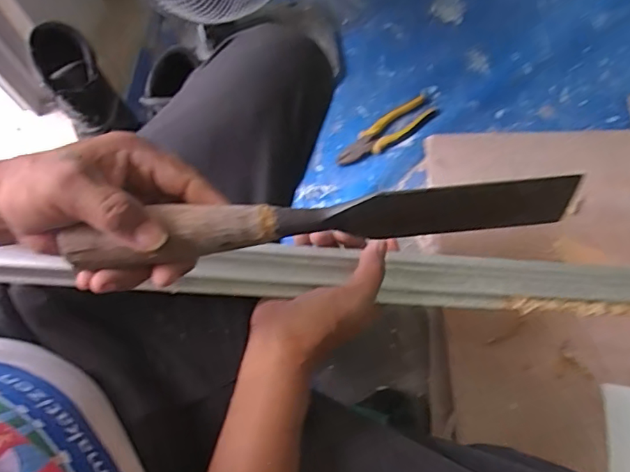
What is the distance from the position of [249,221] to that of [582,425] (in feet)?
2.050

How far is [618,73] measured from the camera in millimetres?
1020

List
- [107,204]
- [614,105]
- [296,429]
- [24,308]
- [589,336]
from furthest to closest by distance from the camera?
[614,105], [589,336], [24,308], [296,429], [107,204]

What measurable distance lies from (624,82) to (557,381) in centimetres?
63.3

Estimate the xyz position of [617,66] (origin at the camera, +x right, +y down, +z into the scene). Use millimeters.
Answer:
(596, -335, 1026)

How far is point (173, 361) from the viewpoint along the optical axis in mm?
429

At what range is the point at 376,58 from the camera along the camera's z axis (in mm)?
1068

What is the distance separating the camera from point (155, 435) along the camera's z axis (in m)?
0.414

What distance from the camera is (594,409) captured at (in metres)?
0.714

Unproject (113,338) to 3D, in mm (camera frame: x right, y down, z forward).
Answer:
(-164, 84, 424)

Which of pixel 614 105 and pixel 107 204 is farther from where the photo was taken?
pixel 614 105

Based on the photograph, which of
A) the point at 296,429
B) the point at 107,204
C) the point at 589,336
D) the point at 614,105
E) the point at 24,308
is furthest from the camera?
the point at 614,105

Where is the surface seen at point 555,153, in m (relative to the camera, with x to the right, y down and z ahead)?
(0.407, -0.140, 0.878)

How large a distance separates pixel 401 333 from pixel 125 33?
797mm

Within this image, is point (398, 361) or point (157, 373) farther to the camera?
point (398, 361)

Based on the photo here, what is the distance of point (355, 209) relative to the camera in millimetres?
317

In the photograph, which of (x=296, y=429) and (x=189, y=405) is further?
(x=189, y=405)

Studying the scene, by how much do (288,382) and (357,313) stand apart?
0.072 metres

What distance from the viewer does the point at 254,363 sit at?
1.298 ft

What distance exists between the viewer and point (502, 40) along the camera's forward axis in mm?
1064

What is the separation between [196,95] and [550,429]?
635 millimetres

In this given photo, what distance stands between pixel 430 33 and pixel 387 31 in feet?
0.292

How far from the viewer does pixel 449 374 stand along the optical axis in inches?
30.23
